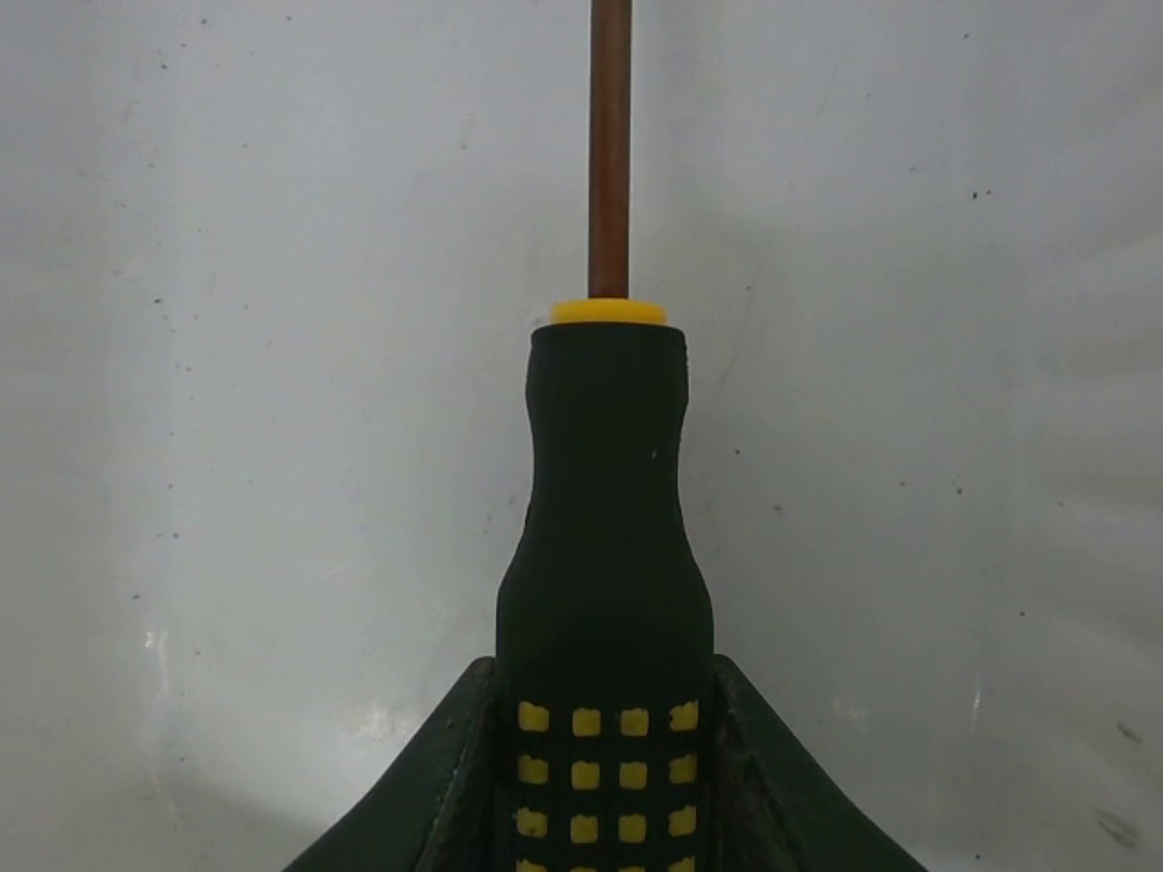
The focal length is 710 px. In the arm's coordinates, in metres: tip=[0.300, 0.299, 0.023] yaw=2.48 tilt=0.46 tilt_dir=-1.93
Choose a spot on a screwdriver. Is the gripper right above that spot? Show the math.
Screwdriver: pixel (606, 527)
Going straight down, the gripper lands at: (603, 696)
Error right in the image ~ 0.004 m
Error up in the image ~ 0.026 m
Image right, in the arm's axes = (cos(yaw), sin(yaw)) = (cos(2.48), sin(2.48)) = (-0.789, 0.614)
Image up, in the arm's axes = (-sin(yaw), cos(yaw)) = (-0.614, -0.789)
Move = error right * image right + error up * image up = 0.004 * (-0.789, 0.614) + 0.026 * (-0.614, -0.789) = (-0.019, -0.018) m
Goal = tip + move = (0.300, 0.299) + (-0.019, -0.018) = (0.281, 0.281) m
Distance to move = sqrt((-0.019)**2 + (-0.018)**2) = 0.026 m
Lined up (within 0.02 m)? 0.026 >= 0.02, so no
